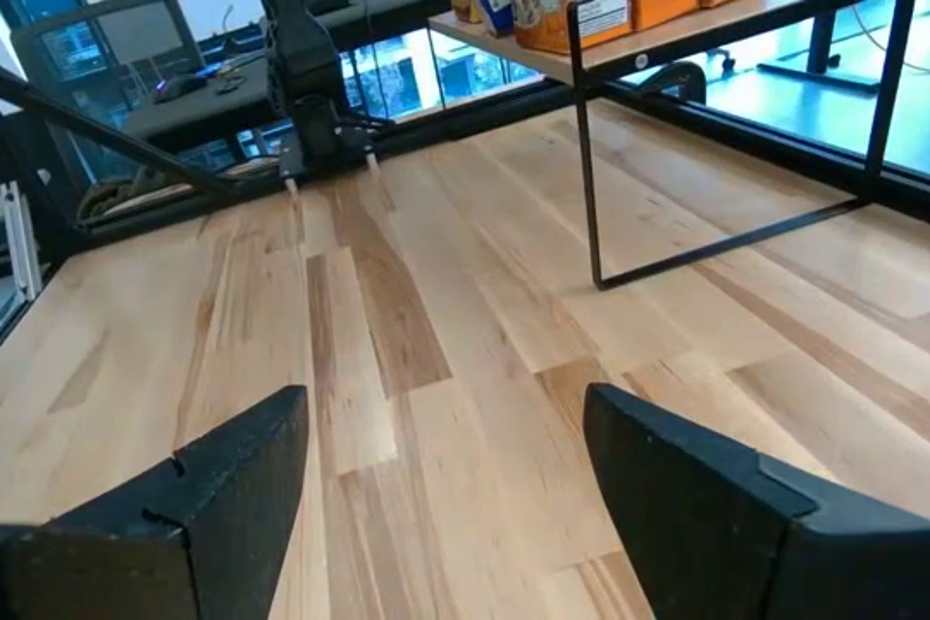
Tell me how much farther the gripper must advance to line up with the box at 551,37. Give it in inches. 11.2 in
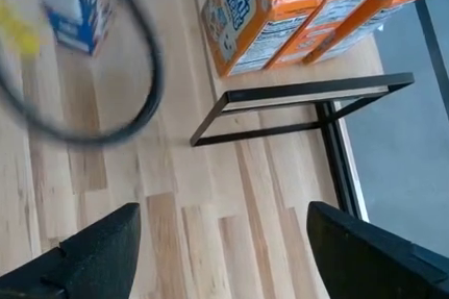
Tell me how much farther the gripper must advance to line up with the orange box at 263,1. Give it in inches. 6.1 in
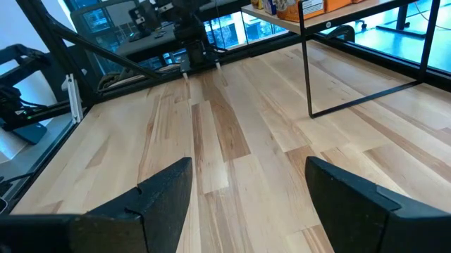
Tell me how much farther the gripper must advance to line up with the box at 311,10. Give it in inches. 10.7 in
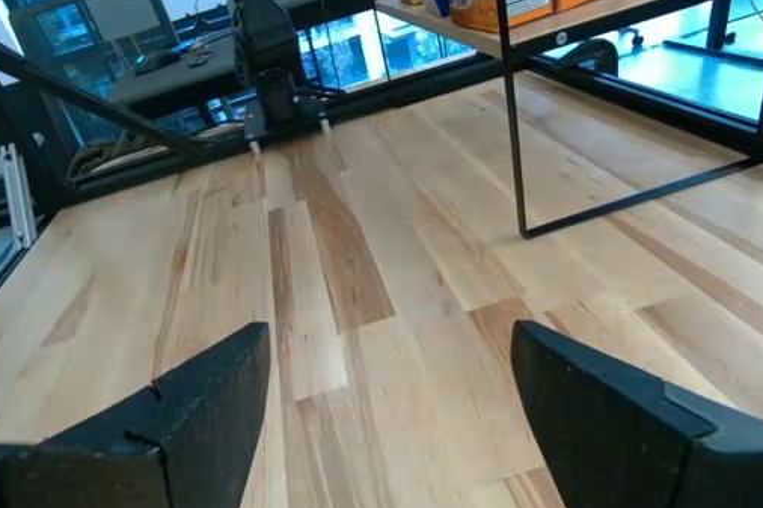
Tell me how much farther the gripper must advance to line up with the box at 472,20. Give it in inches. 11.9 in
